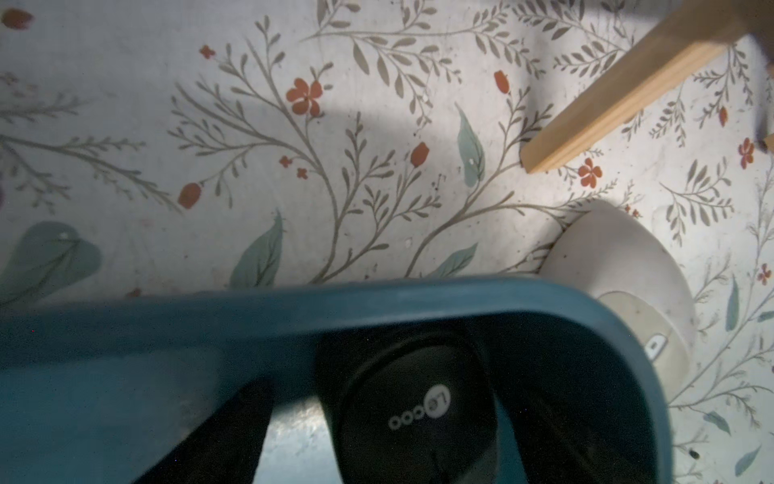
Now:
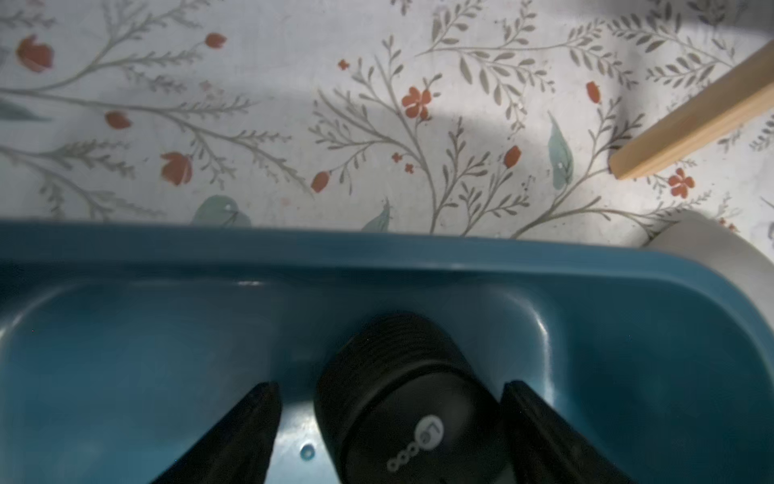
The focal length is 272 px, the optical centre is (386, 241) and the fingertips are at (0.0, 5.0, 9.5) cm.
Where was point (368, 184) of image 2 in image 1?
[253, 195]
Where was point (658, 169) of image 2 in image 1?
[567, 160]
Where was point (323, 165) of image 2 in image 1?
[192, 176]
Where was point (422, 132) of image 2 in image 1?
[314, 131]
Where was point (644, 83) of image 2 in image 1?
[552, 72]
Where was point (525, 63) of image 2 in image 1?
[428, 50]
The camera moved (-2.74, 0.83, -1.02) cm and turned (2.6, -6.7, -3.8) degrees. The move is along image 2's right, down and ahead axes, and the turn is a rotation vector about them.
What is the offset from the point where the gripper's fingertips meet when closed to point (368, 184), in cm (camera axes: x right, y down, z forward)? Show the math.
In image 1: (253, 195)
Lens distortion: small
Without the rotation = (253, 195) rotated by (-2.6, 6.7, 3.8) degrees = (294, 202)
Shift in x = 294 - 368 = -74 px
Pixels from centre = 294 - 386 = -92 px
Depth = (focal length × move right - pixels from centre × move ahead) / shift = (272 × (-2.74) - (-92) × (-1.02)) / (-74) = (-745.28 - 93.84) / (-74) = -839.12 / (-74) = 11.3 cm
Right of the camera ≈ -0.8 cm
Down from the camera ≈ -2.2 cm
From the fingertips = (right, down, depth) - fingertips = (-0.8, -2.2, 11.3) - (0.0, 5.0, 9.5) = (-0.8, -7.2, 1.8) cm
If I closed now, would that point be between the fingertips? no
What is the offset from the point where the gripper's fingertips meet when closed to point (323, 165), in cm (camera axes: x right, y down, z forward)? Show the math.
In image 1: (192, 176)
Lens distortion: small
Without the rotation = (192, 176) rotated by (-2.6, 6.7, 3.8) degrees = (242, 182)
Shift in x = 242 - 323 = -81 px
Pixels from centre = 242 - 386 = -144 px
Depth = (focal length × move right - pixels from centre × move ahead) / shift = (272 × (-2.74) - (-144) × (-1.02)) / (-81) = (-745.28 - 146.88) / (-81) = -892.16 / (-81) = 11.0 cm
Right of the camera ≈ -2.6 cm
Down from the camera ≈ -2.9 cm
From the fingertips = (right, down, depth) - fingertips = (-2.6, -2.9, 11.0) - (0.0, 5.0, 9.5) = (-2.6, -7.9, 1.5) cm
If I closed now, would that point be between the fingertips? no
